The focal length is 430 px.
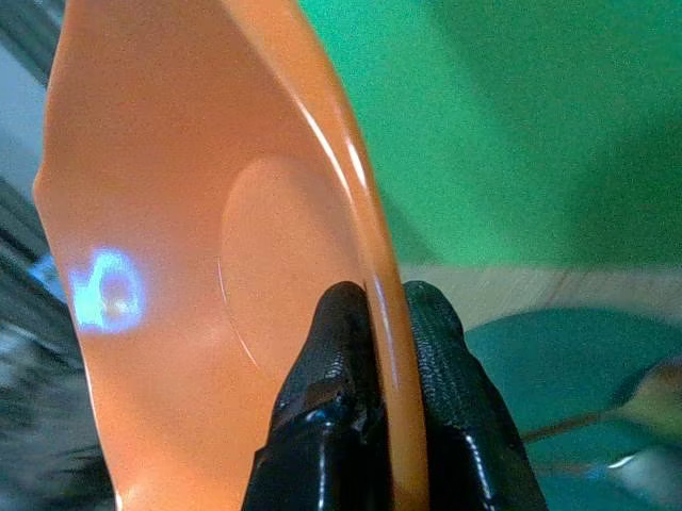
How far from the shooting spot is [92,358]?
0.600 ft

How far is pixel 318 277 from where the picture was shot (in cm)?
12.1

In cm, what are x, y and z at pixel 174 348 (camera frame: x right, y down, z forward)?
(-6.7, 3.9, 17.3)

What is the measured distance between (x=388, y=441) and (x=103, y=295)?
0.16 m

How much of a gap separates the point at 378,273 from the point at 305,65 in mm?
34

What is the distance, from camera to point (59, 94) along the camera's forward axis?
5.65 inches

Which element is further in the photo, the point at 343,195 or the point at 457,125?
the point at 457,125

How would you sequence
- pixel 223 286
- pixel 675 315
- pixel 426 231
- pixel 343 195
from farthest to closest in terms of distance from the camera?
pixel 426 231 → pixel 675 315 → pixel 223 286 → pixel 343 195

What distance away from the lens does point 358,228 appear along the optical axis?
6.2 centimetres

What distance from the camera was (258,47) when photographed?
0.07 meters

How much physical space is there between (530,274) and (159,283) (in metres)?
0.28

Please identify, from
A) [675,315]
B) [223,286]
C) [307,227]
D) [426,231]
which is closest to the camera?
[307,227]

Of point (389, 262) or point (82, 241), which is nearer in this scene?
point (389, 262)

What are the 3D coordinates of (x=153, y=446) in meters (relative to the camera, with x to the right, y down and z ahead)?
(-0.075, 0.079, 0.173)

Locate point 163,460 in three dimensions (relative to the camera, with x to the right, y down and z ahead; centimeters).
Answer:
(-7.0, 8.3, 17.0)

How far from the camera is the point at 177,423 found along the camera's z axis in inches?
6.74

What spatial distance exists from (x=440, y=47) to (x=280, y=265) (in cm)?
16.4

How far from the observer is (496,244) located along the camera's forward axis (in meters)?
0.34

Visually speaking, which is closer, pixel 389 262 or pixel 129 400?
pixel 389 262

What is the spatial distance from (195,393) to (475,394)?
0.14m

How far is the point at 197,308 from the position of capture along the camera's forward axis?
0.17 meters

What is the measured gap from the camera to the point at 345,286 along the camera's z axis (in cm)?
8.3

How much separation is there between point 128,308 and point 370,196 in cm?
15.4
